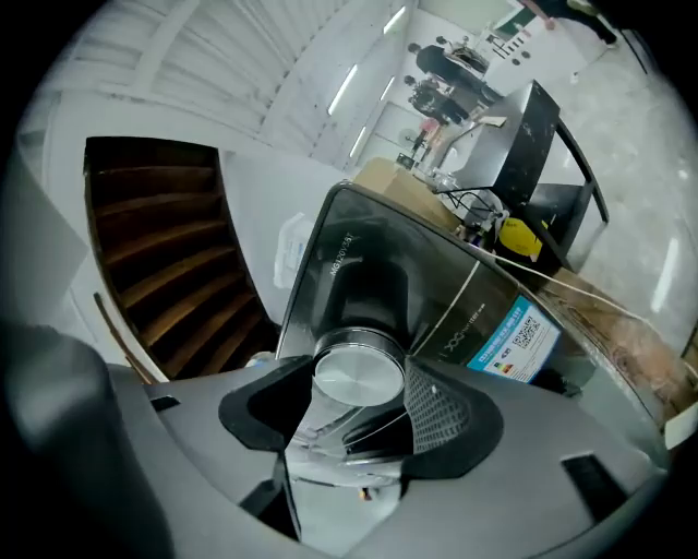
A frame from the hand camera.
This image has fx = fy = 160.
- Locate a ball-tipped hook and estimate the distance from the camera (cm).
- I'd need a view that shows the ball-tipped hook, and this one doesn't.
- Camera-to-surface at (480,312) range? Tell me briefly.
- Approximately 8.9cm.
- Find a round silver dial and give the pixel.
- (358,378)
